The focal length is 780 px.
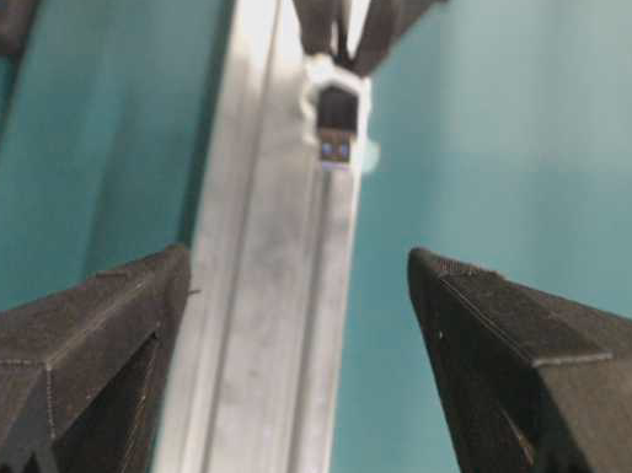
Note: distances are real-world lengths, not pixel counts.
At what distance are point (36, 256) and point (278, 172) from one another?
10.1 cm

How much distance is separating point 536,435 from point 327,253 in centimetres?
21.4

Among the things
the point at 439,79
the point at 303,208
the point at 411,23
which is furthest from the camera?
the point at 439,79

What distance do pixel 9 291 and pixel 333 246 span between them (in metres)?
0.126

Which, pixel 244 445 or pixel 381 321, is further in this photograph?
pixel 381 321

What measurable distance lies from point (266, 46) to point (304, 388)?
0.143 m

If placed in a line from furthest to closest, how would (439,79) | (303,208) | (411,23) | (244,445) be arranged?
1. (439,79)
2. (303,208)
3. (244,445)
4. (411,23)

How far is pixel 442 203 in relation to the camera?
334 mm

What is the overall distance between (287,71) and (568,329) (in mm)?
245

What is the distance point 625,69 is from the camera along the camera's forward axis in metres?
0.365

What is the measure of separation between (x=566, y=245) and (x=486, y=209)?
3.7 centimetres

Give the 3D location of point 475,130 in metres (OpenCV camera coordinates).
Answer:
(0.071, -0.047, 0.347)

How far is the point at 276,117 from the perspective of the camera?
315mm

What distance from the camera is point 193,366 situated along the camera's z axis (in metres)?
0.282

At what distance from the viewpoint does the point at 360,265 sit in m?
0.323

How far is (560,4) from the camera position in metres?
0.373

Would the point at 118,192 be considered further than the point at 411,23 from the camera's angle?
Yes

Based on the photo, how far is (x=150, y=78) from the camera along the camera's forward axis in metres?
0.337

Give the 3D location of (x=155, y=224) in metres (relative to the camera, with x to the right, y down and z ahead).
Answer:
(-0.065, -0.005, 0.318)

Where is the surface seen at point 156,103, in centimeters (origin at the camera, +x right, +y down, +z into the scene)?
(-6.8, -5.7, 33.4)

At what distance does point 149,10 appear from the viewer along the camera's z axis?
0.348 metres

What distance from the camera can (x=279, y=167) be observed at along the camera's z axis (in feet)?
1.012
